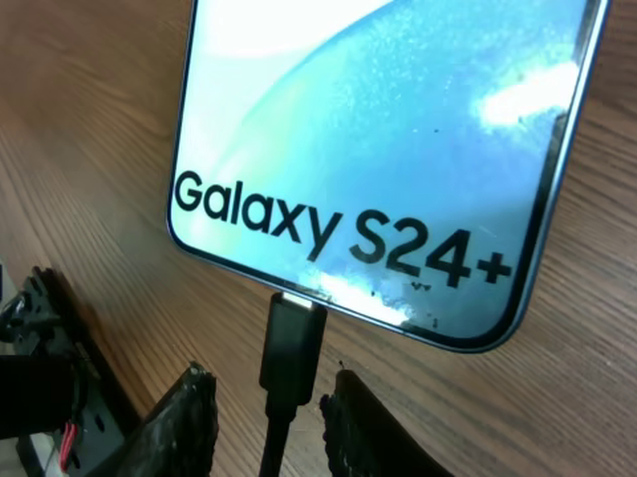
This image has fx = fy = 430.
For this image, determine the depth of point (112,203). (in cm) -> 42.3cm
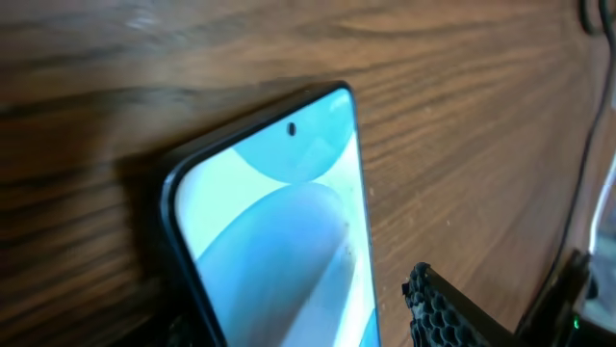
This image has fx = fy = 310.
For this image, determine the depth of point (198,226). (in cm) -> 6.8cm
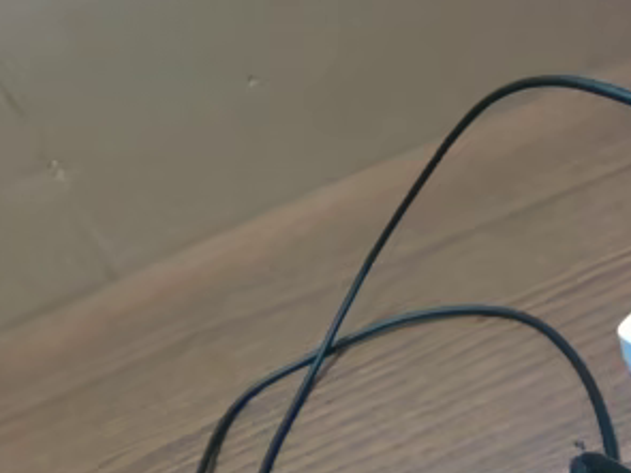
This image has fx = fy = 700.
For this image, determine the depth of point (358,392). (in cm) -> 38.9cm
